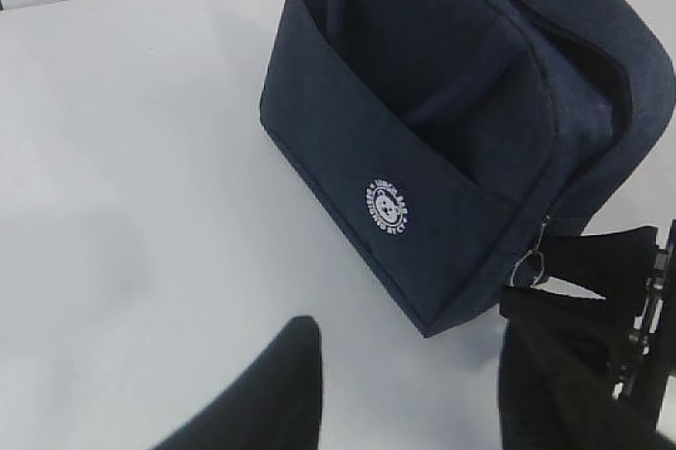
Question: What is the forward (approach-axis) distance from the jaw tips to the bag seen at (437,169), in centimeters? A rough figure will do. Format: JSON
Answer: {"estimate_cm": 20}

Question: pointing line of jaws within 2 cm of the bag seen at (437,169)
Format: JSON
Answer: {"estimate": false}

